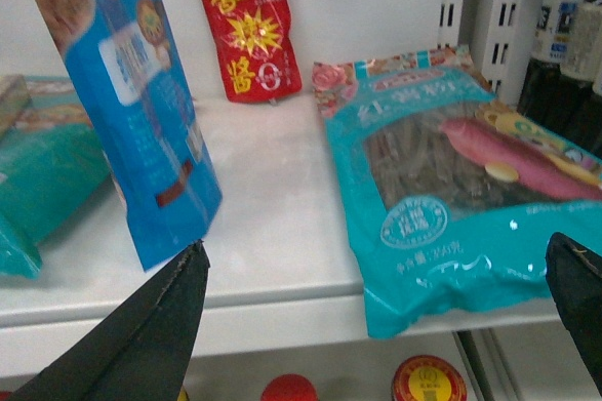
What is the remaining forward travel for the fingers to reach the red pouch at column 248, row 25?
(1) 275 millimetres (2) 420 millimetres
(2)
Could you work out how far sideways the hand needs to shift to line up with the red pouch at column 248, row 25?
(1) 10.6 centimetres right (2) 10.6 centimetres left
(2)
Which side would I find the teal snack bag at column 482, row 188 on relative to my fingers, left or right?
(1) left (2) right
(2)
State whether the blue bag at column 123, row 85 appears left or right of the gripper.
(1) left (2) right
(1)
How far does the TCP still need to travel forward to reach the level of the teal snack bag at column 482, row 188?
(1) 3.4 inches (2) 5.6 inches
(2)
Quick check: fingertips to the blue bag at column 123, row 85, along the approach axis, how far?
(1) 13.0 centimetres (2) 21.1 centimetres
(1)
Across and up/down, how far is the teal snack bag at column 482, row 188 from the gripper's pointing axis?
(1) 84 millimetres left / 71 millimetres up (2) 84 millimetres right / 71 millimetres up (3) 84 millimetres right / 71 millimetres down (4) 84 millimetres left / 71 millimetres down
(3)
